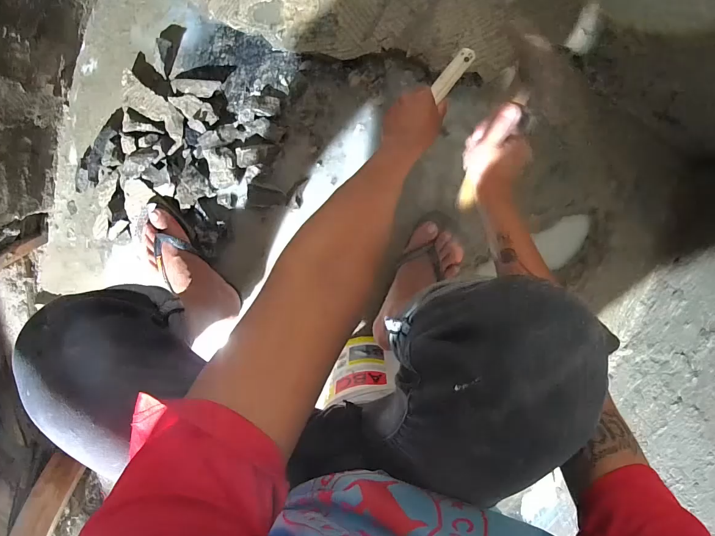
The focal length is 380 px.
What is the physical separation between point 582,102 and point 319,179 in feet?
1.635

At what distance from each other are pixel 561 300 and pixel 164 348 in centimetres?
29.3

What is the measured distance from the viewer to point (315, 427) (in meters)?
0.427

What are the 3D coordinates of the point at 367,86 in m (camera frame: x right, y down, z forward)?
(0.008, -0.304, 0.579)

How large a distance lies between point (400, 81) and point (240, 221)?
1.209 ft

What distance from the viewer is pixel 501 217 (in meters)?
0.411

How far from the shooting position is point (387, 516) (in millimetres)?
232

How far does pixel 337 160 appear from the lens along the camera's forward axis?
627 mm

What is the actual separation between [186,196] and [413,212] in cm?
40.7

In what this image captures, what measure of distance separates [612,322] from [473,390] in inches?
29.51

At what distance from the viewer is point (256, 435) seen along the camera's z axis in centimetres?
17.6

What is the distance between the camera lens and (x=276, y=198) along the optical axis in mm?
647

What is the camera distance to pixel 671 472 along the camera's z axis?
456 mm

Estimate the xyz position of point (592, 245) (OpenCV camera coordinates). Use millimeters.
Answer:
(485, -53, 672)

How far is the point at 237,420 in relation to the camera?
0.174 meters

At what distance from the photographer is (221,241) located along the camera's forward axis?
643mm

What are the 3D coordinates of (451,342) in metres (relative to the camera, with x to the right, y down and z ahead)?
(0.053, 0.042, 0.205)

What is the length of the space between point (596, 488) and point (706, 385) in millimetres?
512
